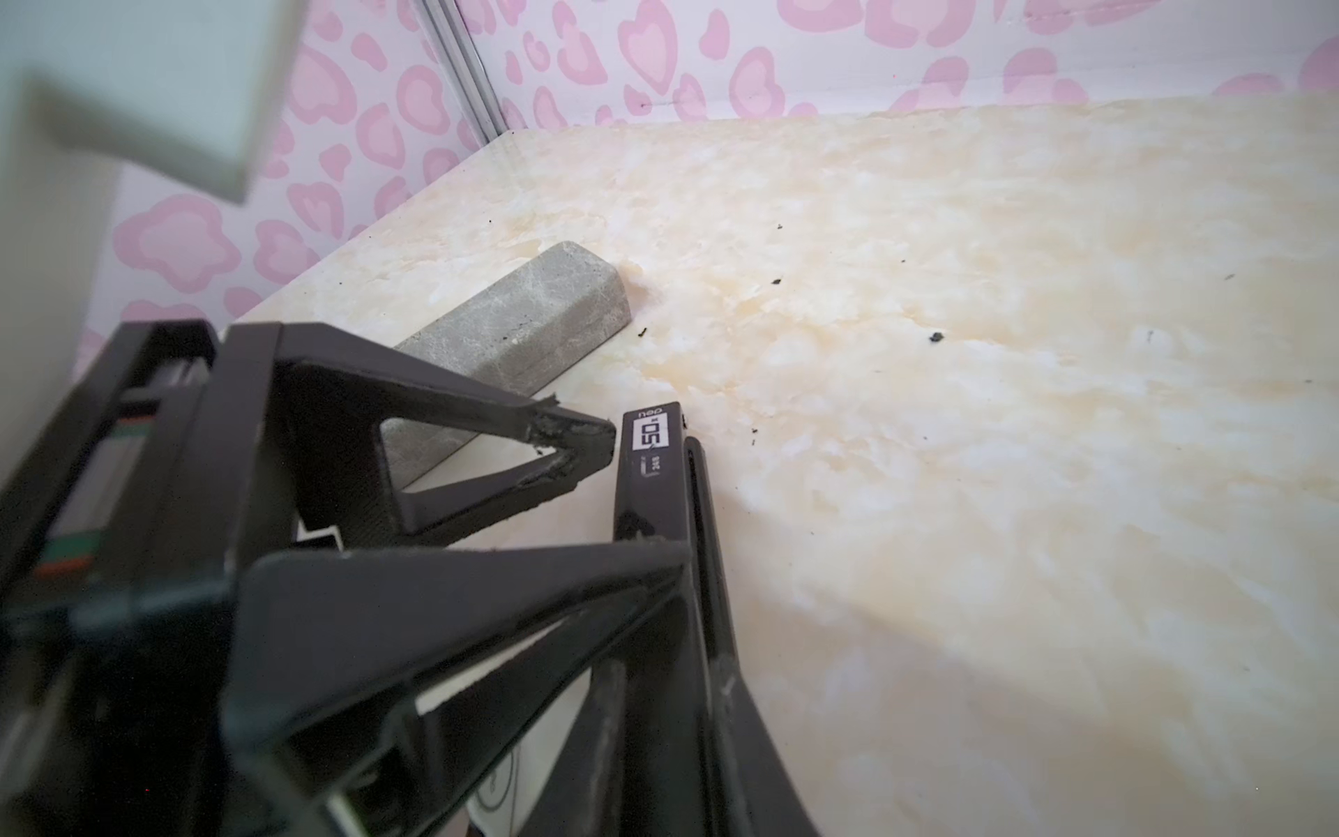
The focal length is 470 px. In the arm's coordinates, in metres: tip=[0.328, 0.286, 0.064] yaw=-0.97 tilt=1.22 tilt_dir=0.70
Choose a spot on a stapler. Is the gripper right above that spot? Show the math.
Stapler: pixel (653, 492)
Going straight down, the gripper lands at: (664, 691)
Error right in the image ≈ -0.008 m
Error up in the image ≈ 0.056 m
Image right, in the arm's axes = (cos(yaw), sin(yaw)) = (cos(-0.97), sin(-0.97)) = (0.565, -0.825)
Image up, in the arm's axes = (-sin(yaw), cos(yaw)) = (0.825, 0.565)
Move = error right × image right + error up × image up = -0.008 × (0.565, -0.825) + 0.056 × (0.825, 0.565) = (0.042, 0.038) m
Target = tip + move = (0.328, 0.286) + (0.042, 0.038) = (0.370, 0.324) m
Length of the move = √(0.042² + 0.038²) = 0.057 m
Lined up (within 0.02 m)? 0.057 ≥ 0.02, so no
